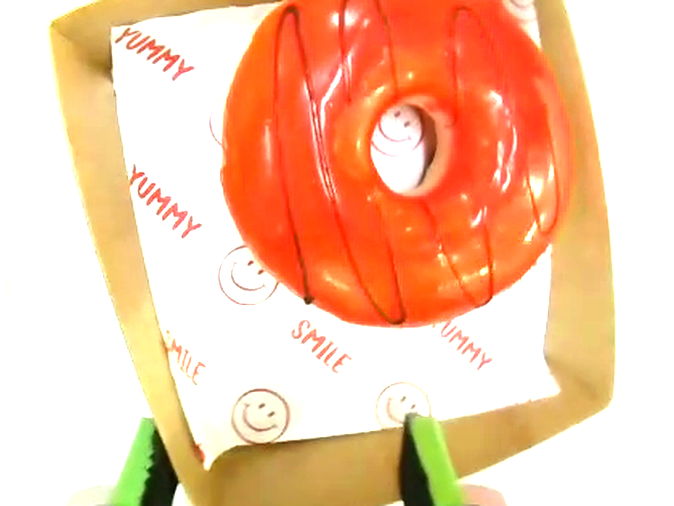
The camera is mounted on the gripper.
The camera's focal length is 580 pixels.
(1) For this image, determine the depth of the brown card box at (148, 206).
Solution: approx. 149 mm
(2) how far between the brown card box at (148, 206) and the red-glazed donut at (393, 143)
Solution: approx. 70 mm
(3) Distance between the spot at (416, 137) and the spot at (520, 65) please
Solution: approx. 37 mm
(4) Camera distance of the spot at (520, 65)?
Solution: approx. 140 mm
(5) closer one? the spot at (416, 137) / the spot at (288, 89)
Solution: the spot at (288, 89)
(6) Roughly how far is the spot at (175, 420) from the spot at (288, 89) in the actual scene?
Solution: approx. 87 mm
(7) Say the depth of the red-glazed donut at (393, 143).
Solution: approx. 162 mm
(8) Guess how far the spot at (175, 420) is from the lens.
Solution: approx. 141 mm
